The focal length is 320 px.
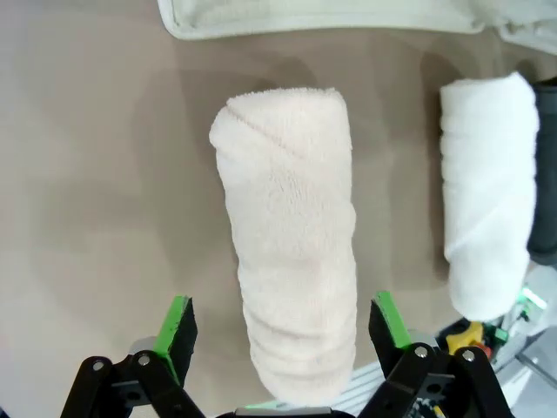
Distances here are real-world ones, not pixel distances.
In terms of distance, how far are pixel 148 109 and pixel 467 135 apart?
22.4cm

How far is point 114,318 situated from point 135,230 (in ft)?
0.249

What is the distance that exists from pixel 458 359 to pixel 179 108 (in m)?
0.197

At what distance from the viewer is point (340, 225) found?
165mm

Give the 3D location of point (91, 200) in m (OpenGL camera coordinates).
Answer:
(-0.125, 0.009, -0.186)

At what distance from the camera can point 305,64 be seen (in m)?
0.201

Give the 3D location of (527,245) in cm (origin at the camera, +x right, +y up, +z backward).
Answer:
(28.8, -3.6, -28.2)

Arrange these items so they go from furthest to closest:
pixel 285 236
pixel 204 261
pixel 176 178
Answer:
1. pixel 204 261
2. pixel 176 178
3. pixel 285 236

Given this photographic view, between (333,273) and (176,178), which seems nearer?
(333,273)

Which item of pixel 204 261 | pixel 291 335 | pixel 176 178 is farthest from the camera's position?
pixel 204 261

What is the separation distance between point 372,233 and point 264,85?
144 mm

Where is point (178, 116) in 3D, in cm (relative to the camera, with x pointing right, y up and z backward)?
(-6.3, 6.2, -18.9)

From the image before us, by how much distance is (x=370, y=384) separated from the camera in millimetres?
531

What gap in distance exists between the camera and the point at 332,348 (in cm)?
18.9

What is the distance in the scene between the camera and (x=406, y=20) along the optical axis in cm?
20.1

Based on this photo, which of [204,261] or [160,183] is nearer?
[160,183]

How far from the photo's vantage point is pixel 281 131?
5.66 inches

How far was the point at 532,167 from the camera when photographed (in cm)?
19.7

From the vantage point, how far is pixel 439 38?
8.69 inches

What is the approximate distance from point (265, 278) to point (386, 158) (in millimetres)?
139

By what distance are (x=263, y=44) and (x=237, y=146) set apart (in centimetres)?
9.2

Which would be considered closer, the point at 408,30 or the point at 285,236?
the point at 285,236

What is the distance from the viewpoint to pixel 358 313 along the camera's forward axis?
0.273m
